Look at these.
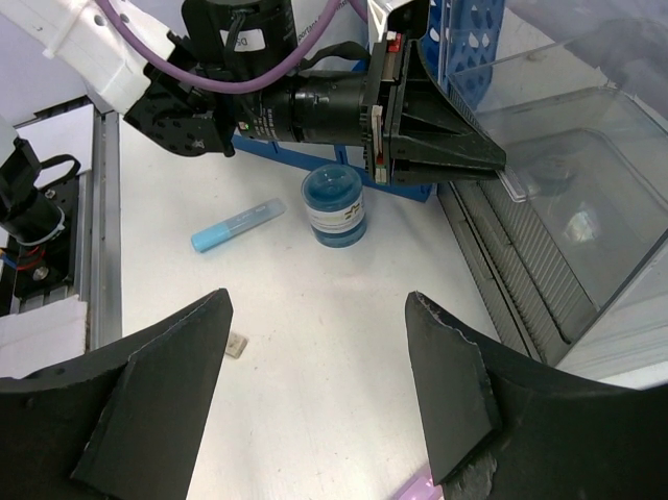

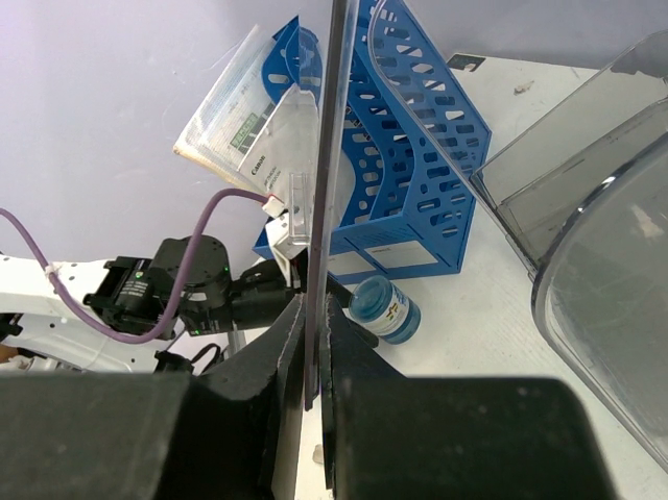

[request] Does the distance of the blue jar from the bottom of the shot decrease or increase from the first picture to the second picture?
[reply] Decrease.
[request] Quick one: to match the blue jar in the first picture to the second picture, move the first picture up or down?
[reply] Down.
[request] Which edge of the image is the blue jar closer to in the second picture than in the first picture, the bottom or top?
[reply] Bottom.
